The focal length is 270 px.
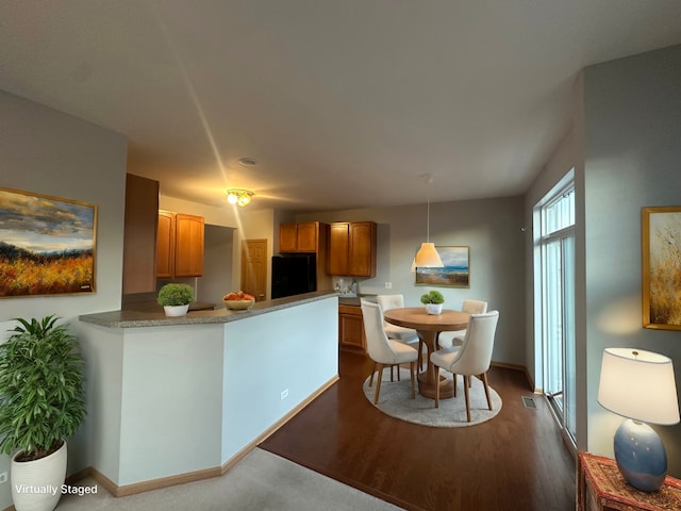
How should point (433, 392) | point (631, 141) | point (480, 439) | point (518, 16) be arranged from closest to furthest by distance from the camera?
1. point (518, 16)
2. point (631, 141)
3. point (480, 439)
4. point (433, 392)

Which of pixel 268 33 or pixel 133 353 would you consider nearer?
pixel 268 33

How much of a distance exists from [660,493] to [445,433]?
1.49m

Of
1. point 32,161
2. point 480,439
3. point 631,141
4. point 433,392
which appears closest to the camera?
point 631,141

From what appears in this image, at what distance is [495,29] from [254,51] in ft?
3.65

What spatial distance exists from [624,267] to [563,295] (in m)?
1.39

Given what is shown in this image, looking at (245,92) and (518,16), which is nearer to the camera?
(518,16)

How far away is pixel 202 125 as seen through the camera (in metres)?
2.04

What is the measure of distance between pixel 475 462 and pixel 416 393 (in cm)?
113

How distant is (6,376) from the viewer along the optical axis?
5.10ft

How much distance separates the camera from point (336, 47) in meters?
1.31

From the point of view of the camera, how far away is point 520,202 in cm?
408

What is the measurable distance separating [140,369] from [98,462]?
0.78 metres

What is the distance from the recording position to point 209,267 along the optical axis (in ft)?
19.4

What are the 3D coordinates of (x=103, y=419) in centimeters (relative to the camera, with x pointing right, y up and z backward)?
(-164, -114, -188)

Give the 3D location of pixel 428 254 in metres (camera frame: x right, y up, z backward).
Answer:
(1.06, 0.01, -3.29)

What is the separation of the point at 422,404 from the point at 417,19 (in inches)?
128

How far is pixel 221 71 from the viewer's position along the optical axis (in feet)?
4.84

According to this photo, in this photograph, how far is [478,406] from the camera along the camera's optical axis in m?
2.93

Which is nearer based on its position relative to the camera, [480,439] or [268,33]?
[268,33]

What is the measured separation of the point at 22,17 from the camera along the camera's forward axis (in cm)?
116

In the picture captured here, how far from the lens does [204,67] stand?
1.45m

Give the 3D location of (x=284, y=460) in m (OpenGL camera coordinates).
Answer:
(-0.43, -1.59, -2.12)
